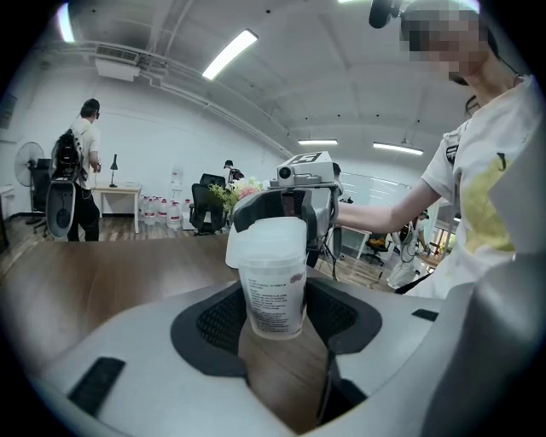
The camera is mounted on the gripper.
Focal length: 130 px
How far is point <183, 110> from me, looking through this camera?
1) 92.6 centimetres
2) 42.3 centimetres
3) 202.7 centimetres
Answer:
3
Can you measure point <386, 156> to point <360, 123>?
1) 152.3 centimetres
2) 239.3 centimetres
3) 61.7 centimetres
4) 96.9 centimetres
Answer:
1
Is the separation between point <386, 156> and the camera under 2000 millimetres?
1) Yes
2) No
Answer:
2
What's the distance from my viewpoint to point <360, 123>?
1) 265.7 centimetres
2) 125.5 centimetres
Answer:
1
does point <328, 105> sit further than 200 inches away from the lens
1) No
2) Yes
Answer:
1
